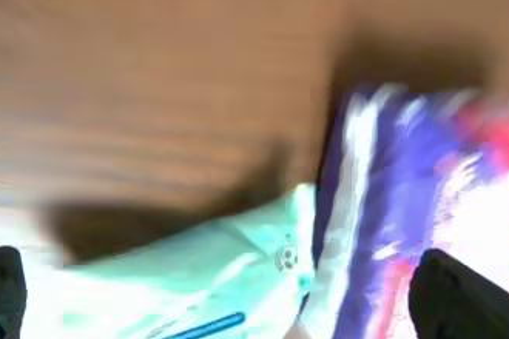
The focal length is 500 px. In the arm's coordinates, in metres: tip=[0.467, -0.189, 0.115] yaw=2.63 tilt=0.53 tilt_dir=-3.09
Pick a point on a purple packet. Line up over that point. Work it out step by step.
Purple packet: at (443, 224)
Going straight down, the gripper lands at: (78, 131)
Gap right in the image ≈ 0.142 m
Gap up in the image ≈ -0.042 m
Image right, in the arm's axes = (cos(yaw), sin(yaw)) = (cos(2.63), sin(2.63)) = (-0.872, 0.490)
Image up, in the arm's axes = (-sin(yaw), cos(yaw)) = (-0.490, -0.872)
Move = gap right * image right + gap up * image up = 0.142 * (-0.872, 0.490) + (-0.042) * (-0.490, -0.872) = (-0.103, 0.106) m
Goal = tip + move = (0.467, -0.189) + (-0.103, 0.106) = (0.364, -0.083) m
Distance to move = sqrt((-0.103)^2 + 0.106^2) = 0.148 m
Lined up already (within 0.02 m)? 0.148 >= 0.02, so no
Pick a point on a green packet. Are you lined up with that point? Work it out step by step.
Green packet: at (179, 318)
Going straight down, the gripper lands at: (78, 131)
Gap right in the image ≈ 0.028 m
Gap up in the image ≈ -0.068 m
Image right, in the arm's axes = (cos(yaw), sin(yaw)) = (cos(2.63), sin(2.63)) = (-0.872, 0.490)
Image up, in the arm's axes = (-sin(yaw), cos(yaw)) = (-0.490, -0.872)
Move = gap right * image right + gap up * image up = 0.028 * (-0.872, 0.490) + (-0.068) * (-0.490, -0.872) = (0.009, 0.073) m
Goal = tip + move = (0.467, -0.189) + (0.009, 0.073) = (0.476, -0.116) m
Distance to move = sqrt(0.009^2 + 0.073^2) = 0.074 m
Lined up (within 0.02 m)? 0.074 >= 0.02, so no
